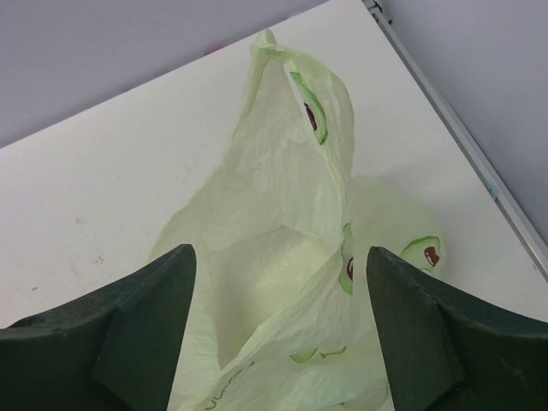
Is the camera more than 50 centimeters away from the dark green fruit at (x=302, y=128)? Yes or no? Not in frame
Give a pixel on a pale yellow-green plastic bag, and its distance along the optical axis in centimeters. (x=269, y=197), 42.6 centimeters
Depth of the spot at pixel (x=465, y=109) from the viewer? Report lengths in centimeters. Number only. 55.4
